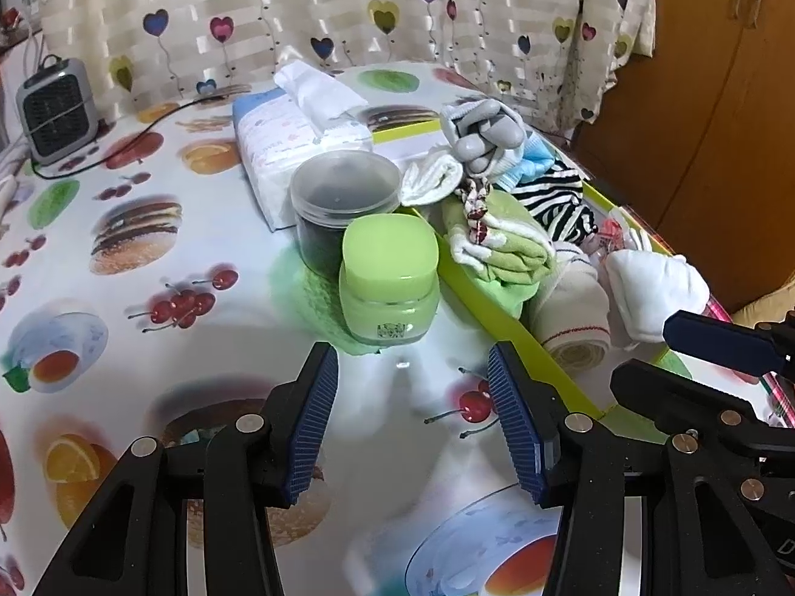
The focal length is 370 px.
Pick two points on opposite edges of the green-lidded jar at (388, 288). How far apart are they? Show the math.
Real size ~ 7.2 cm
Edge pixels: (386, 214), (391, 346)
Apparent size = sqrt((391 - 386)**2 + (346 - 214)**2) = 132 px
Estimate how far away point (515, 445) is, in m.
0.083
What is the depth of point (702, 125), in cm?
67.6
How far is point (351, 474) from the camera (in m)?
0.157
